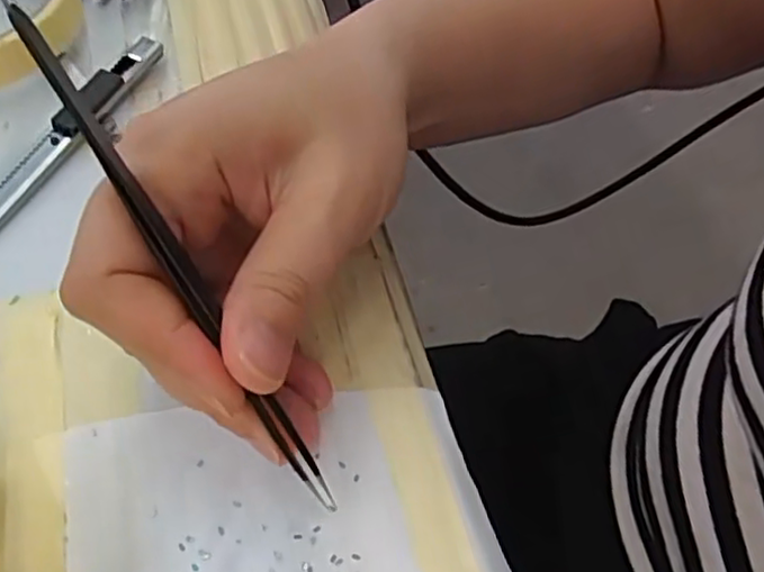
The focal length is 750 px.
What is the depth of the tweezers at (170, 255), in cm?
17.7
